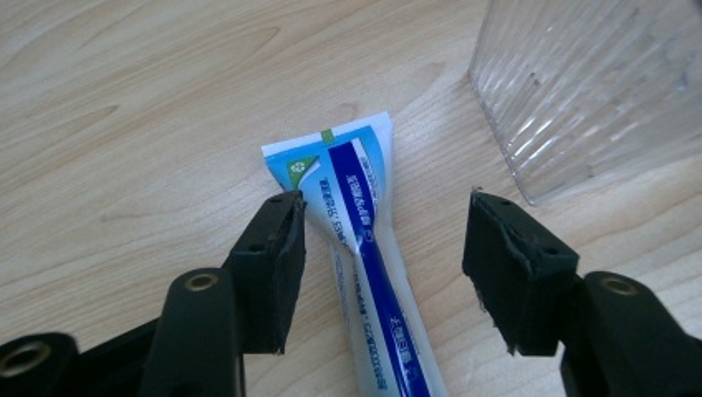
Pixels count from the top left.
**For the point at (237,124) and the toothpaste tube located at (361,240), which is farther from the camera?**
the point at (237,124)

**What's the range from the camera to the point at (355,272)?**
approx. 5.0 inches

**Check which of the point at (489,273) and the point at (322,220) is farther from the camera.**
the point at (322,220)

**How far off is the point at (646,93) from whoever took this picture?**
approx. 3.3 inches

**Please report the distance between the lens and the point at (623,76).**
approx. 3.5 inches

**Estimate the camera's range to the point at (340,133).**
approx. 6.3 inches

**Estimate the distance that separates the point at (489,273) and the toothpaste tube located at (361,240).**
approx. 1.9 inches

